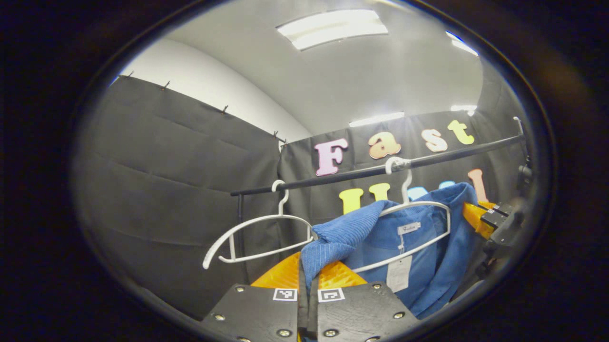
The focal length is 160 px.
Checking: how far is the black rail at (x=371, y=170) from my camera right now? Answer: Around 263 mm.
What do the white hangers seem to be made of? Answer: They seem to be made of plastic.
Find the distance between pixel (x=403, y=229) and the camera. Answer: Around 196 mm.
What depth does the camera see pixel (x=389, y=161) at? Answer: Around 237 mm.
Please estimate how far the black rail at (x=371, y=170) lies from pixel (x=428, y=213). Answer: Around 156 mm.
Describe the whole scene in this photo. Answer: A wide-angle wrist camera looks up at a black rail with two white hangers, one bare and one with a blue garment partly on it. Behind the rail are dark fabric-like walls with colourful letters, including the word "Fast", under a pale ceiling with bright lights. Black and orange gripper jaws reach in from the bottom, by part of the garment.
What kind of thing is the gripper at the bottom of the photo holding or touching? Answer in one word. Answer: Garment
